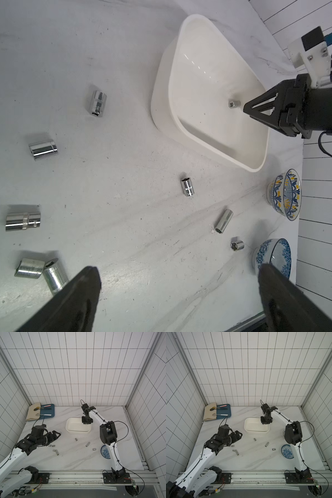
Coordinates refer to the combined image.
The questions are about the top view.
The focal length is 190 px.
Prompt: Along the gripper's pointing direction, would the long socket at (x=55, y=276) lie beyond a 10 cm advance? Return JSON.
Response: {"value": false}

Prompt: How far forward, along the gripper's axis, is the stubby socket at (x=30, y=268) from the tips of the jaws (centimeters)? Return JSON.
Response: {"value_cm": 5.6}

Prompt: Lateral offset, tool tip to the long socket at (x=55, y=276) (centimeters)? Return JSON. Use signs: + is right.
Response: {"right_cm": -11.9}

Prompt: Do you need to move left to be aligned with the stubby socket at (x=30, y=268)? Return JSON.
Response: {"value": true}

